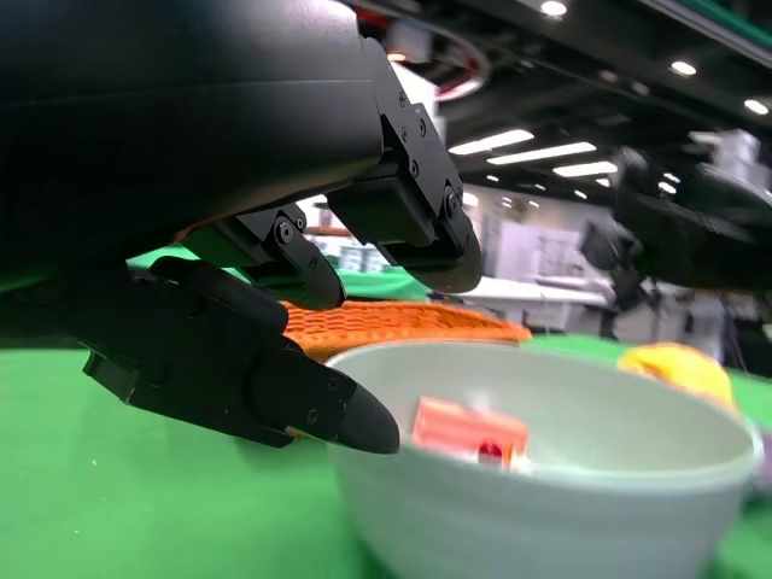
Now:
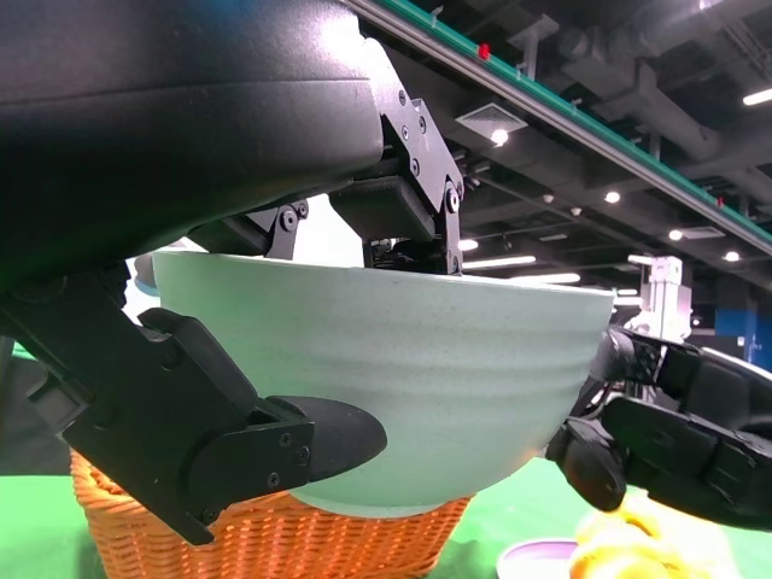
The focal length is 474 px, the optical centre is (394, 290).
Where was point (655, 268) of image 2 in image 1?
[724, 146]
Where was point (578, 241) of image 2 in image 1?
[642, 123]
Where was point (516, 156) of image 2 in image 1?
[572, 29]
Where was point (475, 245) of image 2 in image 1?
[528, 135]
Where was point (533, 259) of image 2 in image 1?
[592, 148]
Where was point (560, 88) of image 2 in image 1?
out of view
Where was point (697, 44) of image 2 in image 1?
out of view
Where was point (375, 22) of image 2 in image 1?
out of view
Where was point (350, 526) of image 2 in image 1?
hidden
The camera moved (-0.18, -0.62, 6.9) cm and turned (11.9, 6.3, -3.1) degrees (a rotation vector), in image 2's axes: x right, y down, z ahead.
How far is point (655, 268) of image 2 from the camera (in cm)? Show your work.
In image 1: (724, 146)
Lens distortion: small
Corrected for the turn = (724, 146) rotated by (-11.9, -6.3, 3.1) degrees = (646, 269)
Shift in x = 646 - 655 = -9 px, too small to triangulate
Depth ~ 256.3 cm
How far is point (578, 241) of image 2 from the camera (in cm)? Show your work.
In image 1: (642, 123)
Lens distortion: small
Corrected for the turn = (642, 123) rotated by (-11.9, -6.3, 3.1) degrees = (575, 244)
Shift in x = 575 - 578 = -3 px, too small to triangulate
Depth ~ 652.4 cm
